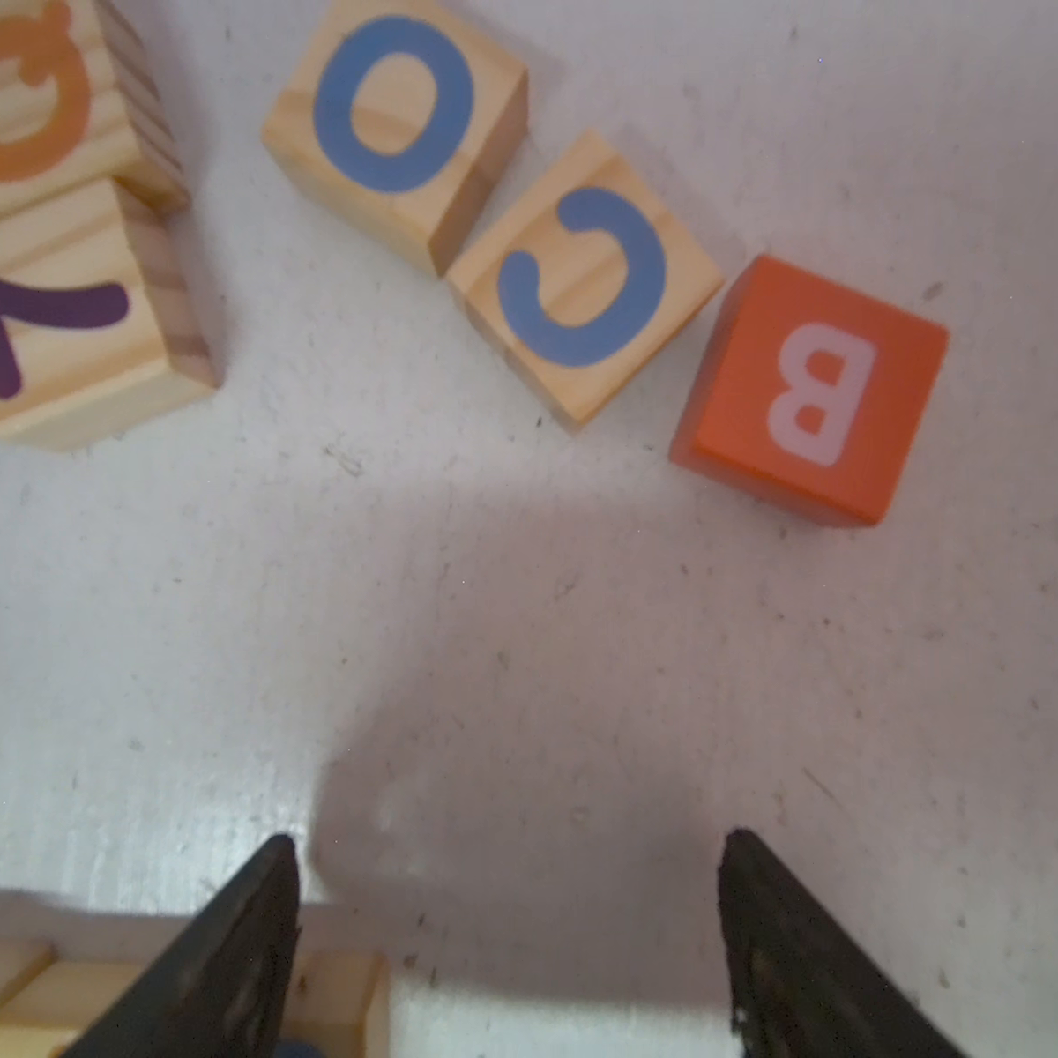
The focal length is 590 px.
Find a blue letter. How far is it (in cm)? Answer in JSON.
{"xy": [396, 34], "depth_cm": 9.0}
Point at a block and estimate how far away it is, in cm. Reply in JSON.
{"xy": [584, 280], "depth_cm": 8.9}
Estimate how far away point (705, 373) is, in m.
0.095
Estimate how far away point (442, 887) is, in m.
0.104
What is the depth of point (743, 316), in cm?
8.8
